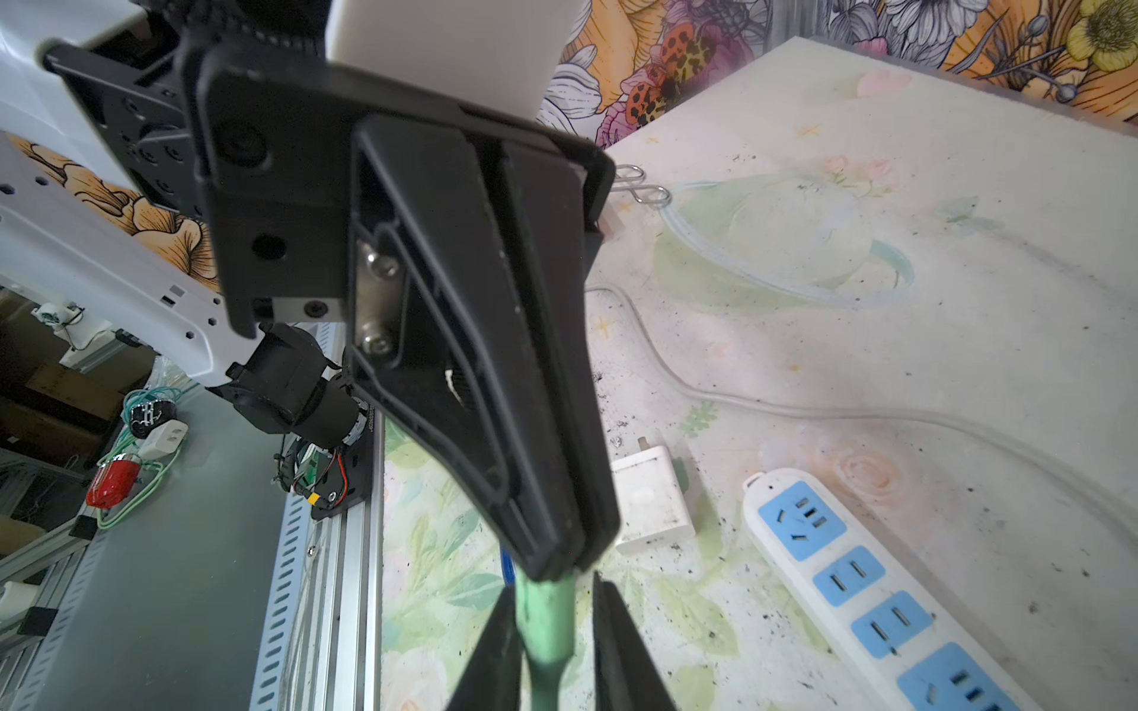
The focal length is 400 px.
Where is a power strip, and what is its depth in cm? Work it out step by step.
Location: (895, 635)
Edges: (836, 651), (912, 577)
Apparent span = √((912 - 836)² + (651 - 577)²) = 106 px
Physical span ≈ 5.5 cm
Distance from the camera = focal length · physical span / apparent span = 400 · 5.5 / 106 = 20.8 cm
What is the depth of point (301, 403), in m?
0.401
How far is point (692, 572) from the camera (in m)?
0.272
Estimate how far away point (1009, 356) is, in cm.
27.0
